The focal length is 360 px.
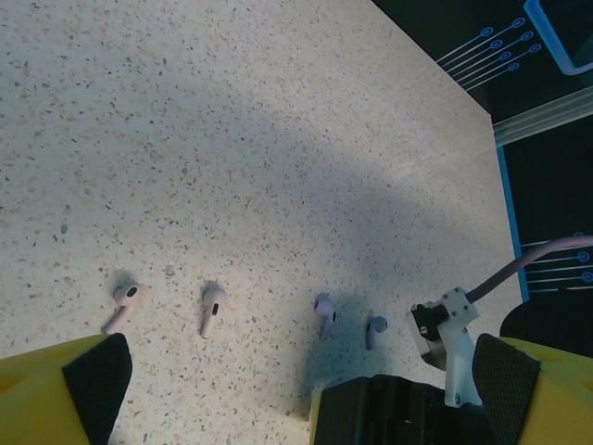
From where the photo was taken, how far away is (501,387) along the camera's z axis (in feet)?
0.26

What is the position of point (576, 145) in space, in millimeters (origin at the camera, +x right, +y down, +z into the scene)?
(542, -149, 690)

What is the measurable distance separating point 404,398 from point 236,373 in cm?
11.1

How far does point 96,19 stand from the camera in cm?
23.6

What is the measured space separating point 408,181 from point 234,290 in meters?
0.29

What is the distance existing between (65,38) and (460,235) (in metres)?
0.51

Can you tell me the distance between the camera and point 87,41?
0.23 m

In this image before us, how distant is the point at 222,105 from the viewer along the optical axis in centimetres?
29.1

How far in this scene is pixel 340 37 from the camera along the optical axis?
1.418 feet

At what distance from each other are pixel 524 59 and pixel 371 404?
0.65 m

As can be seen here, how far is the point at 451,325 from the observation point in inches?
9.70

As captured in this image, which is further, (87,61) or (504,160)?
(504,160)

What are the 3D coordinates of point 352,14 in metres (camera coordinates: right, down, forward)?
(0.073, -0.269, 0.464)

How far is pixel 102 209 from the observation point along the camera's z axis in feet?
0.70

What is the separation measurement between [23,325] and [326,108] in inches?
12.43

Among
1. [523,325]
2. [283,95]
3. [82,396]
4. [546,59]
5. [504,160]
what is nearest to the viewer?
[82,396]

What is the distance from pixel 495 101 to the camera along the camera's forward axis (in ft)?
2.35

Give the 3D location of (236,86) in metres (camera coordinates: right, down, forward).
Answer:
(-0.051, -0.115, 0.305)

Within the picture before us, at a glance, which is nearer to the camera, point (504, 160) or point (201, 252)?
point (201, 252)

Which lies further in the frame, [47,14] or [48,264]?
[47,14]

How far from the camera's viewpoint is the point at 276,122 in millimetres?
327

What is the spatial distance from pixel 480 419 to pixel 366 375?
13.4 centimetres

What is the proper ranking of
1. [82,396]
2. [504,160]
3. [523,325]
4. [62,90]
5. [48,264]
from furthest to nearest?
[504,160] → [62,90] → [48,264] → [523,325] → [82,396]
